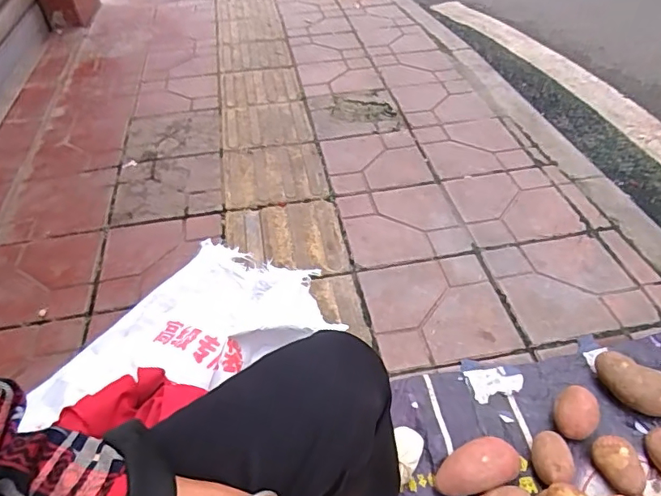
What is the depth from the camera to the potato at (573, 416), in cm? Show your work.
Opposite edges: (576, 385), (576, 441)
Actual size across the view ≈ 9.8 cm
Size in pixels = 441 − 385 = 56 px
Focal length ≈ 500 px
Distance = focal length × actual size ÷ size in pixels = 500 × 9.8 ÷ 56 = 87.5 cm
